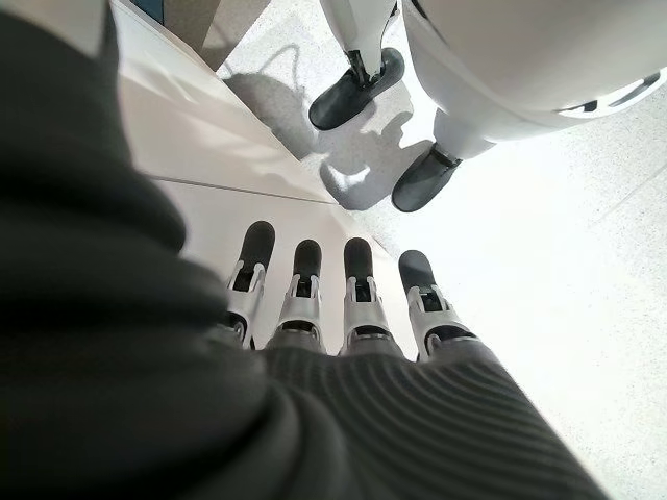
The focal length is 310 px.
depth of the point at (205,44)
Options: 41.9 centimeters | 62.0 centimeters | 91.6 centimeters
62.0 centimeters
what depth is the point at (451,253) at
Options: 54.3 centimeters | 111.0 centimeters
54.3 centimeters
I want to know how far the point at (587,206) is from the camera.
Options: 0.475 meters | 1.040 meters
0.475 meters
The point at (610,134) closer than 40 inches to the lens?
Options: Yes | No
Yes
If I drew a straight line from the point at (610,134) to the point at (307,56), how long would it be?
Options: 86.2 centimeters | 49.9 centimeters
49.9 centimeters
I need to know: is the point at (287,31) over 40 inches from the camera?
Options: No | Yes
No
